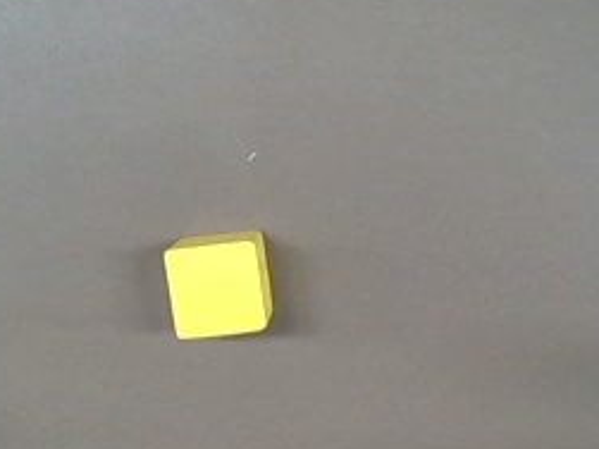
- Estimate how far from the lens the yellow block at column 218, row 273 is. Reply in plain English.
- The depth is 49 cm.
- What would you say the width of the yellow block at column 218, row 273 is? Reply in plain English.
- It measures about 5 cm.
